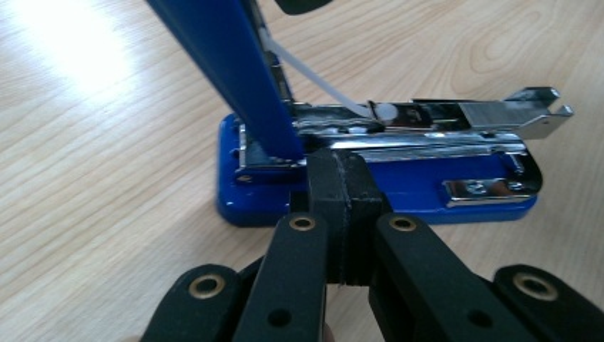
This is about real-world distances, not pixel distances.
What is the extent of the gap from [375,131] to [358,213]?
0.06m

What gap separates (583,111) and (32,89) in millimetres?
290

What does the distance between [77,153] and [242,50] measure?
9.6 centimetres

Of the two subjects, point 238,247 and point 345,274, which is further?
point 238,247

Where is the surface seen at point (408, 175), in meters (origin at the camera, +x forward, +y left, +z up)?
(0.123, -0.042, -0.002)

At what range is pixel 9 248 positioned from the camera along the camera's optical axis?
0.326 ft

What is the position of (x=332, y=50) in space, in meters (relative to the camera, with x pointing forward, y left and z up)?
(0.183, -0.018, 0.072)

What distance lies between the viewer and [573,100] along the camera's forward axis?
18.6 cm

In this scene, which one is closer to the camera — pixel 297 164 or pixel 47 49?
pixel 297 164

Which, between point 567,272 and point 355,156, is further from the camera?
point 567,272

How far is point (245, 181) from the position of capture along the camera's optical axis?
10.8cm

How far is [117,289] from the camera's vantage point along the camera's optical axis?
0.10 meters

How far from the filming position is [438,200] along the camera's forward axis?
120 millimetres

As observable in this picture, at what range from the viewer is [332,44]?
0.612ft

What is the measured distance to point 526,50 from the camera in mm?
212

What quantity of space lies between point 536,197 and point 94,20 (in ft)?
0.78

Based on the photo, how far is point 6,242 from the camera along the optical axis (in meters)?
0.10

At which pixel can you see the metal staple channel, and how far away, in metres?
(429,117), 0.113 metres
